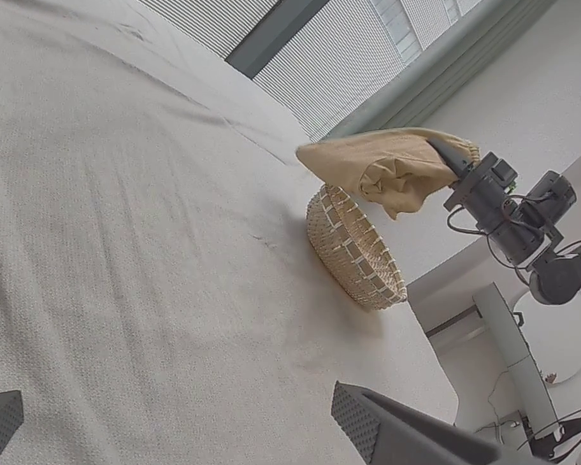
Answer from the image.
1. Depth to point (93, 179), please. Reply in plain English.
In this image, the depth of point (93, 179) is roughly 26.2 cm.
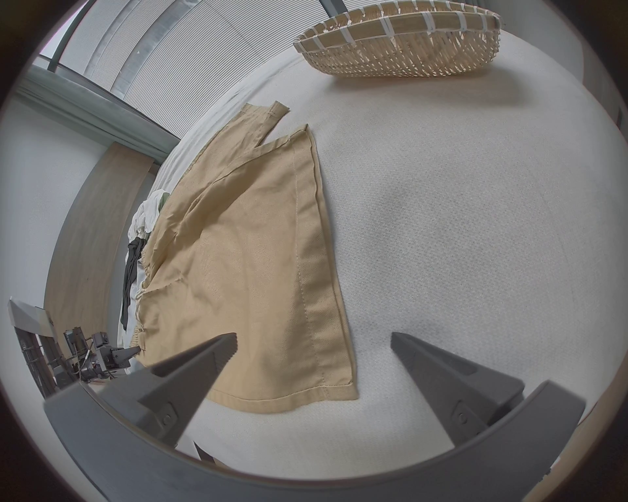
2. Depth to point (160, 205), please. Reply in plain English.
In this image, the depth of point (160, 205) is roughly 42.4 cm.
